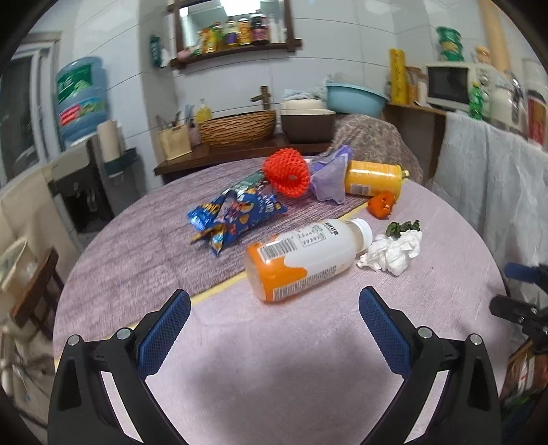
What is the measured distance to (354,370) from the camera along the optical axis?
140 millimetres

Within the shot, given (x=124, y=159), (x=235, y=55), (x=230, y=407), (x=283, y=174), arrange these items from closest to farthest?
(x=230, y=407) → (x=283, y=174) → (x=124, y=159) → (x=235, y=55)

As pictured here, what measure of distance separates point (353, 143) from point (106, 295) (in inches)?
37.21

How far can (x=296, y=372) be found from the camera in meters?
0.147

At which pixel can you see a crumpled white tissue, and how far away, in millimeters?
(394, 252), 212 millimeters

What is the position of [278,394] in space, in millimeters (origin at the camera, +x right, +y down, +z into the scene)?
(3, 133, 131)

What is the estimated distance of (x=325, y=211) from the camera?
351 mm

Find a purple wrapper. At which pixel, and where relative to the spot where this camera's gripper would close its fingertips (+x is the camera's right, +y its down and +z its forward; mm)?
(331, 178), offset (94, -119, 201)

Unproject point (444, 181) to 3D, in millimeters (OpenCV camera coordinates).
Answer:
(697, -198, 636)

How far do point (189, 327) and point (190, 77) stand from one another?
4.441 ft

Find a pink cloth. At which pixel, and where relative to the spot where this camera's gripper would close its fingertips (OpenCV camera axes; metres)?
[274, 359], offset (0.000, 0.079, 0.028)

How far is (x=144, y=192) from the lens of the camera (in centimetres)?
94.0

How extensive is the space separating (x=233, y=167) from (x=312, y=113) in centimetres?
40.4

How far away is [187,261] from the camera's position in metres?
0.272

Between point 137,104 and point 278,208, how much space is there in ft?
3.027

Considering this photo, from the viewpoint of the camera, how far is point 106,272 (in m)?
0.255

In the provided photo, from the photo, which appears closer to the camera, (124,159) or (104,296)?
(104,296)

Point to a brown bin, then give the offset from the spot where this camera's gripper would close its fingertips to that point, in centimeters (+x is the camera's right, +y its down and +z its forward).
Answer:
[307, 125], offset (13.0, -45.2, 62.9)

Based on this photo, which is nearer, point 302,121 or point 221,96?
point 302,121

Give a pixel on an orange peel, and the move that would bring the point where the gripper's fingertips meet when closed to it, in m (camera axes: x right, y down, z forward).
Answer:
[380, 204], offset (0.175, -0.077, 0.183)

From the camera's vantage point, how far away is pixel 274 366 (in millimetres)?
153

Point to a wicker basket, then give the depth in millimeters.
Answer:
[236, 128], 797 millimeters

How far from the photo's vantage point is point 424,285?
0.198 metres
